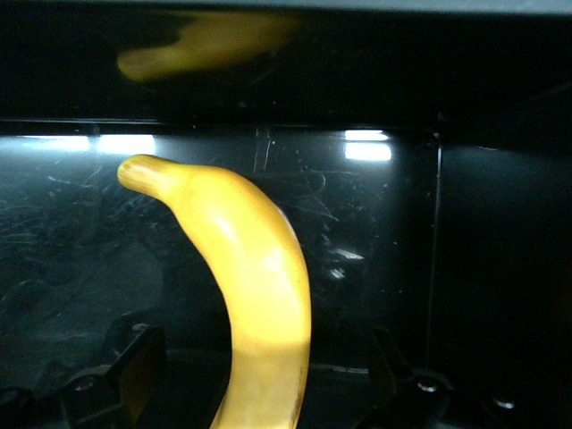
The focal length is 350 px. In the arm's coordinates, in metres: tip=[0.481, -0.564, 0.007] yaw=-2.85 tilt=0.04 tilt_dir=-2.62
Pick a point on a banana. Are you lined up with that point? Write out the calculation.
Banana: pixel (255, 268)
Spot straight below the gripper: (267, 349)
Offset right in the picture ≈ -0.002 m
Offset up in the picture ≈ 0.045 m
Picture right, in the arm's axes = (cos(yaw), sin(yaw)) = (cos(-2.85), sin(-2.85)) = (-0.958, -0.287)
Picture up, in the arm's axes = (-sin(yaw), cos(yaw)) = (0.287, -0.958)
Move = offset right × picture right + offset up × picture up = -0.002 × (-0.958, -0.287) + 0.045 × (0.287, -0.958) = (0.015, -0.043) m
Goal = tip + move = (0.481, -0.564) + (0.015, -0.043) = (0.496, -0.607) m
Distance to move = √(0.015² + (-0.043)²) = 0.046 m
Lined up (within 0.02 m)? 0.046 ≥ 0.02, so no
